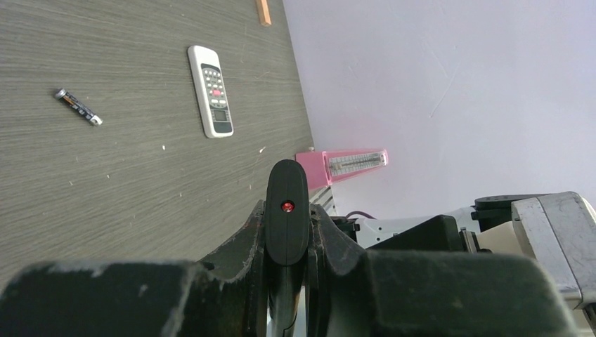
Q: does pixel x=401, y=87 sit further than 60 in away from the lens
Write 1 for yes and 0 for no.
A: 0
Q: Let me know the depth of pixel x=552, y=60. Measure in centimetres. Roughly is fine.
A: 65 cm
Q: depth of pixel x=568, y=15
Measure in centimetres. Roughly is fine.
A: 62 cm
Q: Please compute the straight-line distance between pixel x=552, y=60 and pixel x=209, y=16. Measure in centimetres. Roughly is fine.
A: 71 cm
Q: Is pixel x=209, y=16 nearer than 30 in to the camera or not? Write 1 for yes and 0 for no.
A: 1
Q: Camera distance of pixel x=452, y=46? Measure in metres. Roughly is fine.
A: 0.71 m
